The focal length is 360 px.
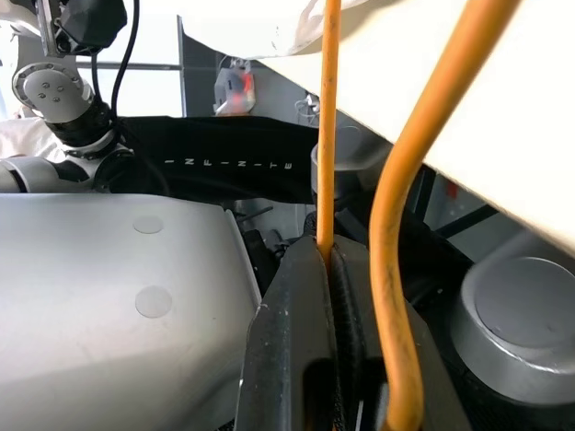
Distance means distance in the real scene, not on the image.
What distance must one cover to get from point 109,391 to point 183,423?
0.045 metres

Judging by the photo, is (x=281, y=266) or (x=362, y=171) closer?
(x=281, y=266)

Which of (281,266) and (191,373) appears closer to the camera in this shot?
(281,266)

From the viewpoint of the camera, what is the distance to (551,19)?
0.106m

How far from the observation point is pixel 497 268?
0.235 meters

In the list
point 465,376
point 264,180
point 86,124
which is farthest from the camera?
point 264,180

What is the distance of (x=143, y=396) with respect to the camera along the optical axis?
6.86 inches

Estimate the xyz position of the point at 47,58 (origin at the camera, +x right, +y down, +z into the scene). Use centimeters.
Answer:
(-20.5, -13.4, 30.6)

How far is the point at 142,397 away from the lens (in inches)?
6.85

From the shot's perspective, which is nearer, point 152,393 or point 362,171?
point 152,393

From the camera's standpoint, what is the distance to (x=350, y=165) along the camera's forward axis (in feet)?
1.272

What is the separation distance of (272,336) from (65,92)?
1.182 ft

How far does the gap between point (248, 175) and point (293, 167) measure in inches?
5.23

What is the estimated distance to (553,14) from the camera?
105 mm

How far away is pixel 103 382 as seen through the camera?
0.555ft

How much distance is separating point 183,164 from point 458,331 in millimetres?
556

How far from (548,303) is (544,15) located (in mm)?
169

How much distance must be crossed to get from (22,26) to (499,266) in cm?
37.2

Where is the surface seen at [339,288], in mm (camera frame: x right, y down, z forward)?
(10, 15, 72)

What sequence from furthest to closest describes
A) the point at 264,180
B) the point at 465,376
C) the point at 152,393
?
1. the point at 264,180
2. the point at 465,376
3. the point at 152,393

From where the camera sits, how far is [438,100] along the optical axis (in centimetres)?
5.1

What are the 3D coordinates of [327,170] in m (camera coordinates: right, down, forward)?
(0.010, -0.011, 0.087)

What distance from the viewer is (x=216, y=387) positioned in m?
0.199
